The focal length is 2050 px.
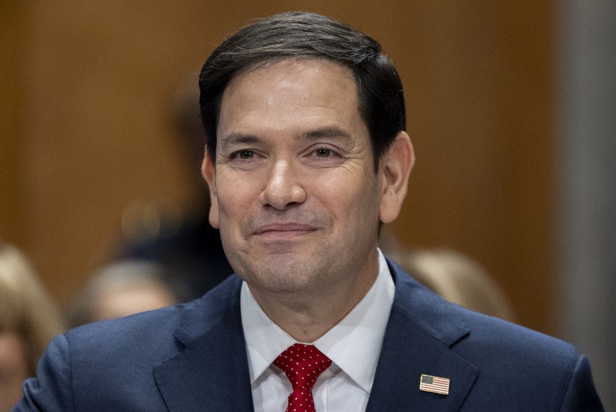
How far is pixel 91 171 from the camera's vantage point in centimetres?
1220

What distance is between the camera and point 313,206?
5453mm

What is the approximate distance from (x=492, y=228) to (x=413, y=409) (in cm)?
787

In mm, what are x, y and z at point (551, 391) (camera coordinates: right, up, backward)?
(666, -508, -5613)

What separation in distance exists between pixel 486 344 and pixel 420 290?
445 mm

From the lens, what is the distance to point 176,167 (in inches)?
494

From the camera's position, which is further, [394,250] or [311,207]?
[394,250]

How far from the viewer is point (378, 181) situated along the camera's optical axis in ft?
19.5

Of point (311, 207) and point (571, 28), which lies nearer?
point (311, 207)

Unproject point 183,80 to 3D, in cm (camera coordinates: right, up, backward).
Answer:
(-72, 73, -1190)

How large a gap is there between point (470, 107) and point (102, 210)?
259 cm

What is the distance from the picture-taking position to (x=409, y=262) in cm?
837

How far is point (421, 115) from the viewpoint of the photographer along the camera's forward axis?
43.1 ft

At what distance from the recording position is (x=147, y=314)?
19.9ft

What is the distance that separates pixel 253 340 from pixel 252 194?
55 cm

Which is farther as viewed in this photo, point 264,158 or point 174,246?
point 174,246

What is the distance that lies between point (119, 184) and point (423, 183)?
2072 mm

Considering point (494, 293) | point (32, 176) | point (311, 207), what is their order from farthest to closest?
point (32, 176) > point (494, 293) > point (311, 207)

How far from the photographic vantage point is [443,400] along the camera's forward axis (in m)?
5.59

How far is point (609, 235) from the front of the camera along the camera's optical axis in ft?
43.2

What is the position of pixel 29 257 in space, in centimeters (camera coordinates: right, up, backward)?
(-161, -30, -1187)

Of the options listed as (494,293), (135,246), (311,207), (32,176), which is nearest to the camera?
(311,207)

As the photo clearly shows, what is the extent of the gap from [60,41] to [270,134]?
6.71m
